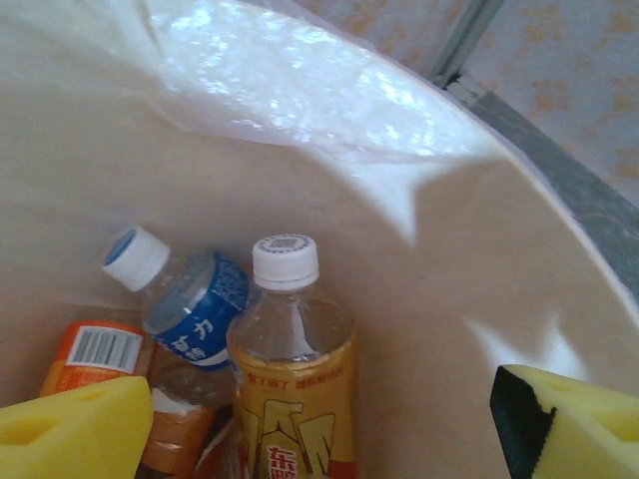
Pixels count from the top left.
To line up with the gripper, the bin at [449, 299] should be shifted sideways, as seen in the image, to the left.
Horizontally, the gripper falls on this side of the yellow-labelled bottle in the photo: right
